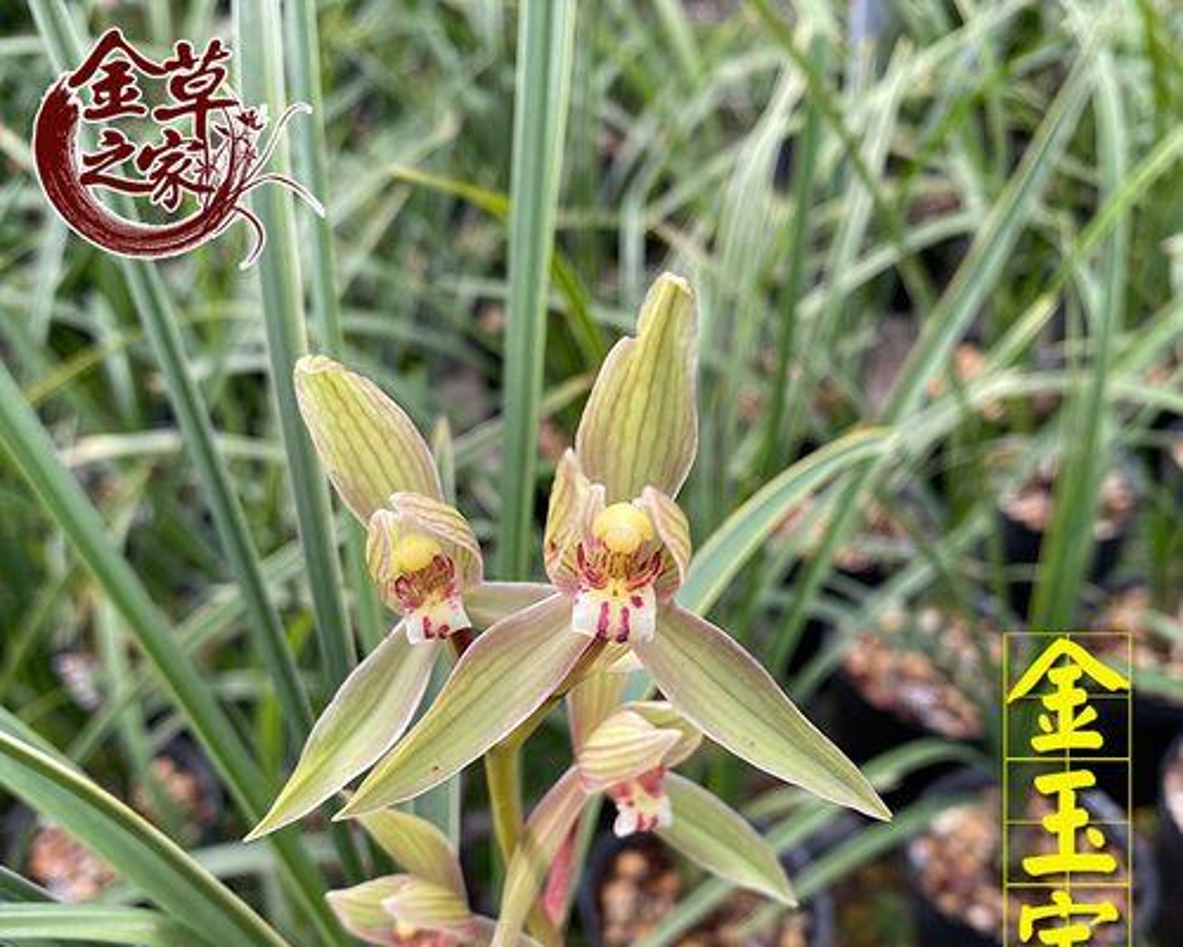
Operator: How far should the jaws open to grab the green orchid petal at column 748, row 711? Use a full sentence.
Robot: To fit around the green orchid petal at column 748, row 711, the fingers should spread 0.8 centimetres.
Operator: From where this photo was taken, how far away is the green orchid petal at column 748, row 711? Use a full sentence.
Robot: The range from the camera to the green orchid petal at column 748, row 711 is 21.4 centimetres.
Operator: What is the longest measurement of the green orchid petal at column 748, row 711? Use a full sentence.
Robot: The longest visible dimension of the green orchid petal at column 748, row 711 is 3.1 centimetres.
